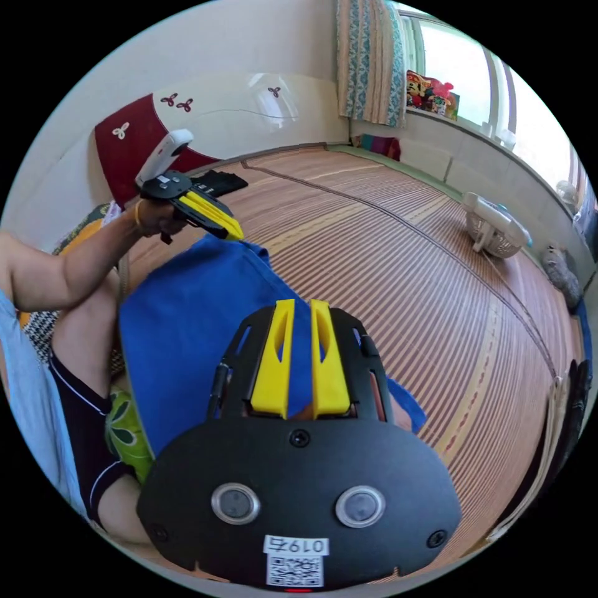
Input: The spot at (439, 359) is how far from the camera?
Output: 25.9 centimeters
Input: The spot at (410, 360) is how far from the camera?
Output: 26.7 centimeters
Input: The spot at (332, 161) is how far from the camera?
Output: 107.5 centimeters
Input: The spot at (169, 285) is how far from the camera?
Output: 37.5 centimeters
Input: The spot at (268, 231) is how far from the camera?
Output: 48.3 centimeters
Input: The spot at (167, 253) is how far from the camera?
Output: 48.4 centimeters
